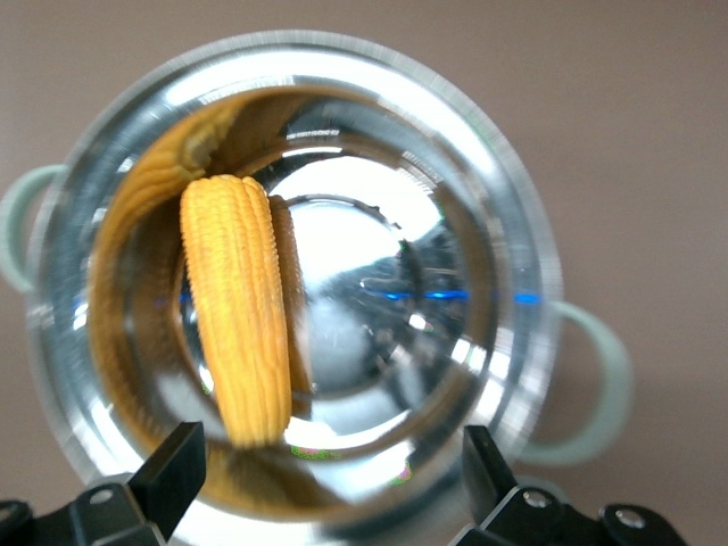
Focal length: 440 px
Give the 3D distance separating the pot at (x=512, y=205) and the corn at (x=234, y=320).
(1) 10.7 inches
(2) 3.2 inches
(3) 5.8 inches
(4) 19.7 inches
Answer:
3
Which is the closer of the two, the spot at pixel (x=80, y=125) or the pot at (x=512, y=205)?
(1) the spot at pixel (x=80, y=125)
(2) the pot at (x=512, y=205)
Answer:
2
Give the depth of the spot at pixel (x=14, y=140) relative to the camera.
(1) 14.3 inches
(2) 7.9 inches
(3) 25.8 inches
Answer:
1
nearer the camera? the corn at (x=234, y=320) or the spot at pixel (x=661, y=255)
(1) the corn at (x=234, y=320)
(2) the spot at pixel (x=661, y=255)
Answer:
1
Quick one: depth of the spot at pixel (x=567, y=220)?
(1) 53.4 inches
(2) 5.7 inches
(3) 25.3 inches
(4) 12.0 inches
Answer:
4
